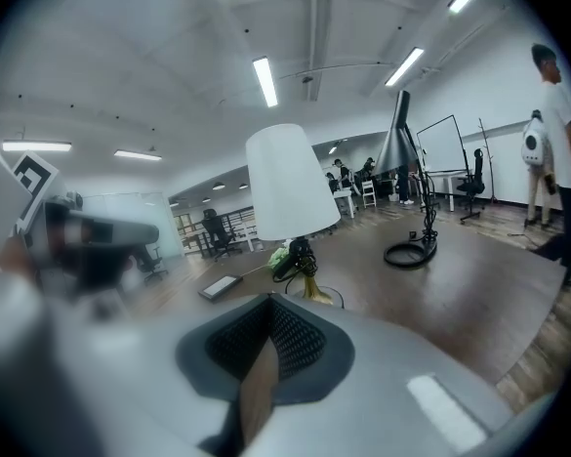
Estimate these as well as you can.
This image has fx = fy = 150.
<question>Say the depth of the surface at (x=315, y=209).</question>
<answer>Maybe 0.20 meters.</answer>
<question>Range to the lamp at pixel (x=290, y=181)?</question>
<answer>Its depth is about 0.19 meters.</answer>
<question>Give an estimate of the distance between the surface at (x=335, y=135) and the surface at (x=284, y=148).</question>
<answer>I get 4.25 meters.</answer>
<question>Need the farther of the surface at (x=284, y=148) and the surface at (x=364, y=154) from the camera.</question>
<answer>The surface at (x=364, y=154) is deeper.</answer>
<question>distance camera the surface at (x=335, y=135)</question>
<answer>Its depth is about 3.46 meters.</answer>
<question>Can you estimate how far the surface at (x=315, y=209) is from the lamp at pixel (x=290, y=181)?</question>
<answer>Somewhere around 0.05 meters.</answer>
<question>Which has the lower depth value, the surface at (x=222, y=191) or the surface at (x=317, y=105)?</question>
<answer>The nearer one is the surface at (x=317, y=105).</answer>
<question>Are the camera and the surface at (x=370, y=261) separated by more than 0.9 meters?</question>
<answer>No.</answer>
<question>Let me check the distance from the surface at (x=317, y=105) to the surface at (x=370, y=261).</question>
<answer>approx 4.27 meters</answer>
